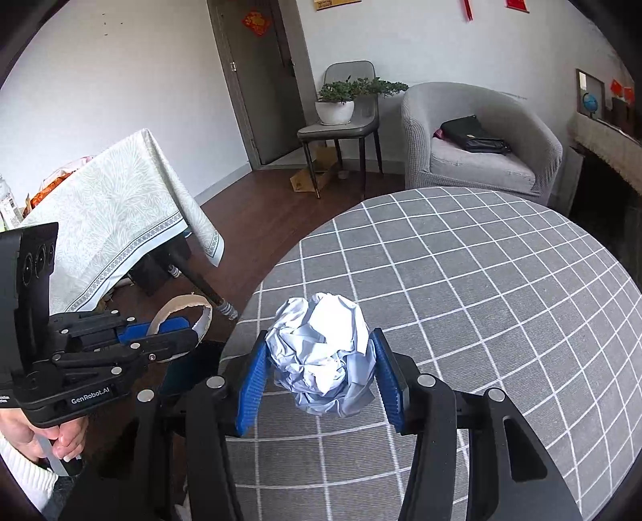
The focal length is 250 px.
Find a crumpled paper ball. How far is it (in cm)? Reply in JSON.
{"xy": [321, 357], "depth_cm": 9.2}
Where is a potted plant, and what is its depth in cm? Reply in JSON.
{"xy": [337, 100], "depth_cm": 104.5}
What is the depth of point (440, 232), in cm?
23.9
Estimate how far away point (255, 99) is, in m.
1.91
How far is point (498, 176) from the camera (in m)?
0.73
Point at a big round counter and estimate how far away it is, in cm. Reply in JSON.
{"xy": [502, 281], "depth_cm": 17.6}
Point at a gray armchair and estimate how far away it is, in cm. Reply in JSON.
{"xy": [478, 156], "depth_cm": 78.5}
